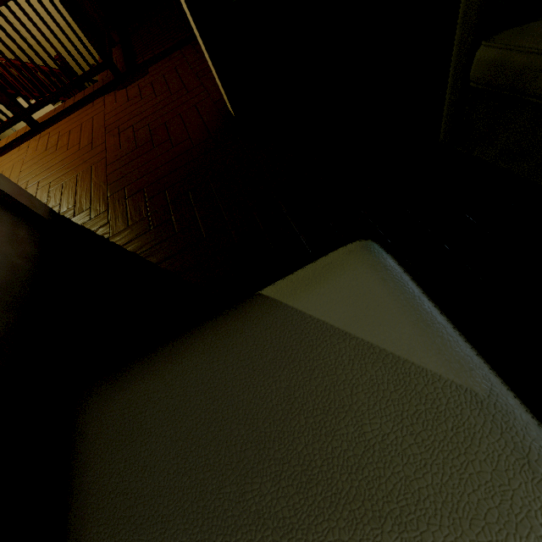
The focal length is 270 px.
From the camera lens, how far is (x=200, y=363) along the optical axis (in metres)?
0.64

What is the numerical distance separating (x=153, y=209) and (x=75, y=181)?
107 cm

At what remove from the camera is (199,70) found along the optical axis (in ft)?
8.33

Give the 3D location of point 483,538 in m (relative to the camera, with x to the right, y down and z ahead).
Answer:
(0.30, 0.37, 0.38)

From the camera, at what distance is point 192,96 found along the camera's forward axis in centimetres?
230

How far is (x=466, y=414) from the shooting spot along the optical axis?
45cm

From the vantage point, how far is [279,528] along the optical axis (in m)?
0.45

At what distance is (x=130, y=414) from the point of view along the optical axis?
2.08 feet

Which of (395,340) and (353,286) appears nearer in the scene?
(395,340)

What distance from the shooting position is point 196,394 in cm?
61

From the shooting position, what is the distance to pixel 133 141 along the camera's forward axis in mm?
2242

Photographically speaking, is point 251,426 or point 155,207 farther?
point 155,207

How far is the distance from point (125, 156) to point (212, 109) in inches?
30.8

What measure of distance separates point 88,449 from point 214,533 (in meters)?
0.36

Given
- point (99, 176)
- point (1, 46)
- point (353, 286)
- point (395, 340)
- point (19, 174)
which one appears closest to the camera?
point (395, 340)

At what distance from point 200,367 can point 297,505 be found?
32 cm

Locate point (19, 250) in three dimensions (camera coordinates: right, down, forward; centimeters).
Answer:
(-156, -13, 167)

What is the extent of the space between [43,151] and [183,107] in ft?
5.60

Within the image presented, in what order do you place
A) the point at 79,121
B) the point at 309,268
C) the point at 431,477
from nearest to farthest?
the point at 431,477, the point at 309,268, the point at 79,121

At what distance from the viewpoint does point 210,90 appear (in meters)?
2.26

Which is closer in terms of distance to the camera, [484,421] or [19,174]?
[484,421]

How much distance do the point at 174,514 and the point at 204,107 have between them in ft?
7.88

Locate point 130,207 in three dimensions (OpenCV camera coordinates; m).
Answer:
(-0.92, -0.42, 1.77)
